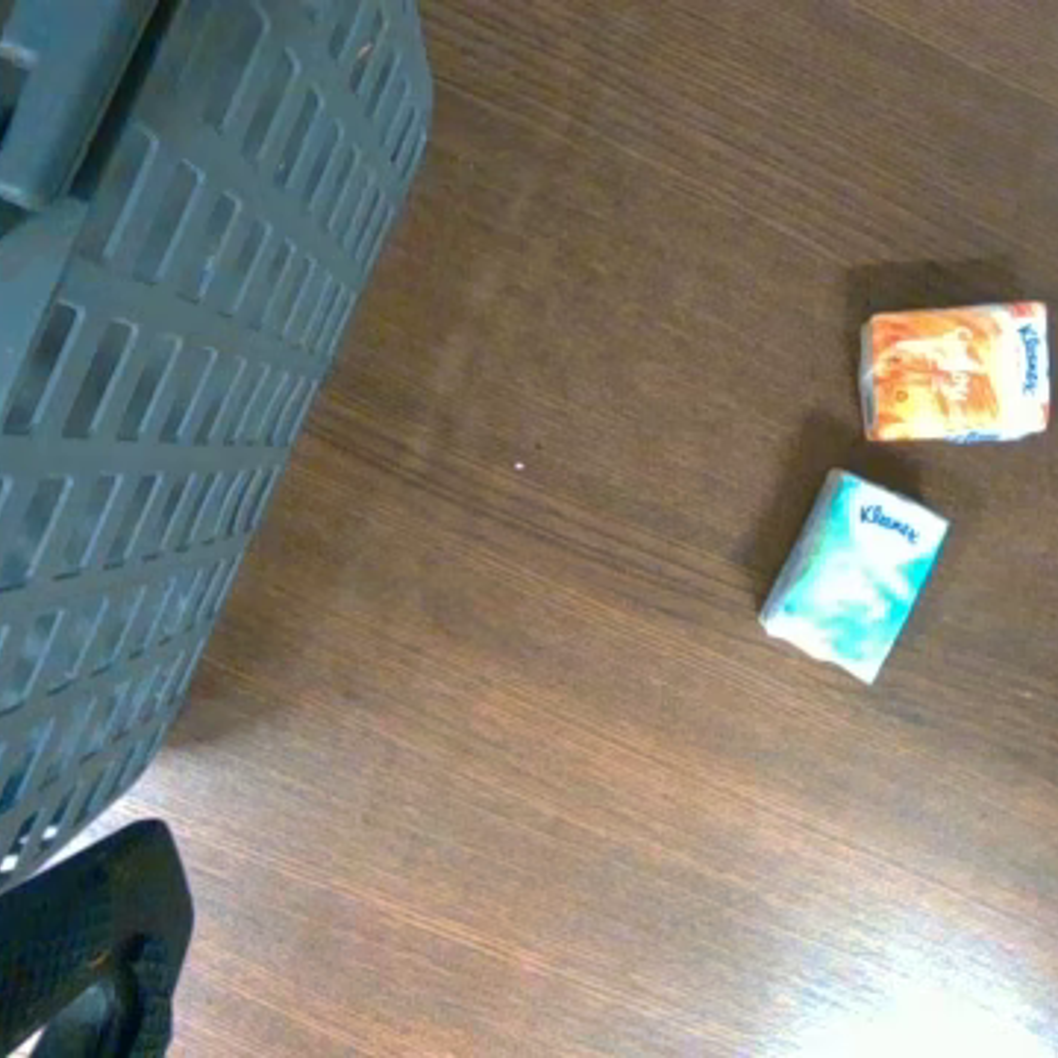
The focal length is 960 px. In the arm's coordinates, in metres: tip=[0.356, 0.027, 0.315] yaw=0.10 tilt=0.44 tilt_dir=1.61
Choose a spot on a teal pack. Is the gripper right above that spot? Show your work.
Teal pack: at (859, 562)
Going straight down, the gripper lands at: (638, 599)
Error right in the image ≈ 0.090 m
Error up in the image ≈ 0.018 m
Image right, in the arm's axes = (cos(yaw), sin(yaw)) = (cos(0.10), sin(0.10)) = (0.995, 0.100)
Image up, in the arm's axes = (-sin(yaw), cos(yaw)) = (-0.100, 0.995)
Move = error right × image right + error up × image up = 0.090 × (0.995, 0.100) + 0.018 × (-0.100, 0.995) = (0.088, 0.027) m
New position = tip + move = (0.356, 0.027) + (0.088, 0.027) = (0.444, 0.054) m
Distance to move = √(0.088² + 0.027²) = 0.092 m
Lined up (within 0.02 m)? 0.092 ≥ 0.02, so no
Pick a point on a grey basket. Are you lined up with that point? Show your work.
Grey basket: at (127, 336)
Going straight down, the gripper lands at: (638, 599)
Error right in the image ≈ -0.118 m
Error up in the image ≈ 0.075 m
Image right, in the arm's axes = (cos(yaw), sin(yaw)) = (cos(0.10), sin(0.10)) = (0.995, 0.100)
Image up, in the arm's axes = (-sin(yaw), cos(yaw)) = (-0.100, 0.995)
Move = error right × image right + error up × image up = -0.118 × (0.995, 0.100) + 0.075 × (-0.100, 0.995) = (-0.125, 0.063) m
New position = tip + move = (0.356, 0.027) + (-0.125, 0.063) = (0.231, 0.090) m
Distance to move = √((-0.125)² + 0.063²) = 0.140 m
Lined up (within 0.02 m)? 0.140 ≥ 0.02, so no
